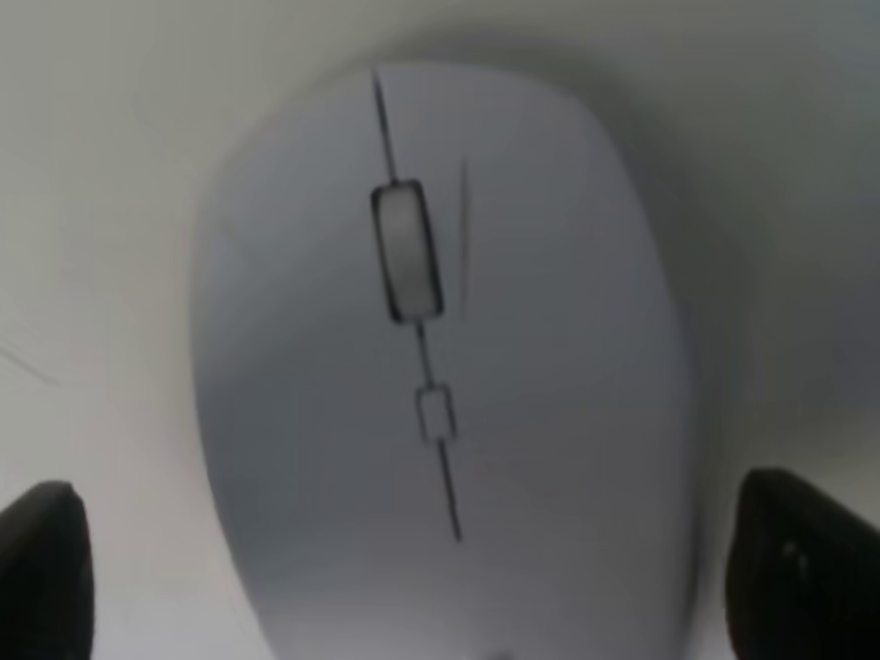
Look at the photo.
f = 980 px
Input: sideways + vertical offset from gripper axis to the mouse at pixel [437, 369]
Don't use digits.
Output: Right by zero centimetres, up by two centimetres
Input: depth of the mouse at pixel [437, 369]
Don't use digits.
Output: Twelve centimetres
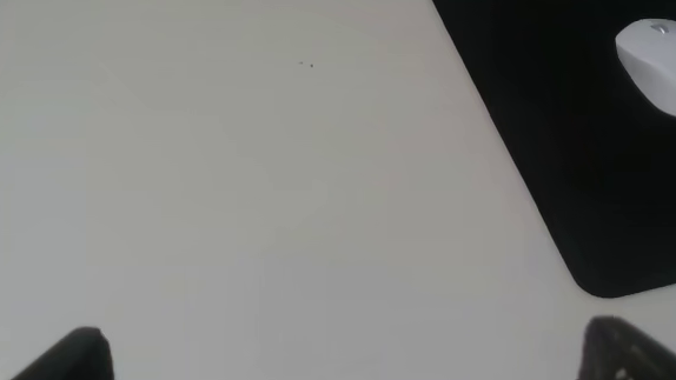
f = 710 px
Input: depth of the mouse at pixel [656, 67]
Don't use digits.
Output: Forty-eight centimetres
